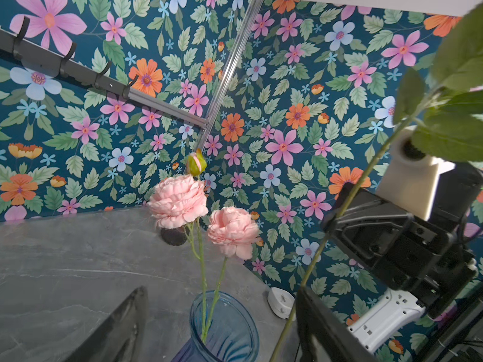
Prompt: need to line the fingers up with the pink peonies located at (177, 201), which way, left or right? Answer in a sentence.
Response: The lateral correction needed for the pink peonies located at (177, 201) is to the left.

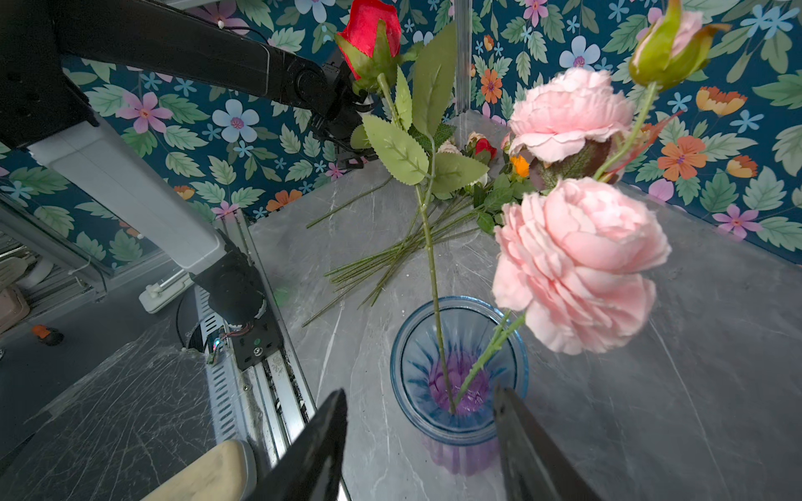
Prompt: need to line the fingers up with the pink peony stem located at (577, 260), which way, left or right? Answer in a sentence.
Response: The lateral correction needed for the pink peony stem located at (577, 260) is to the right.

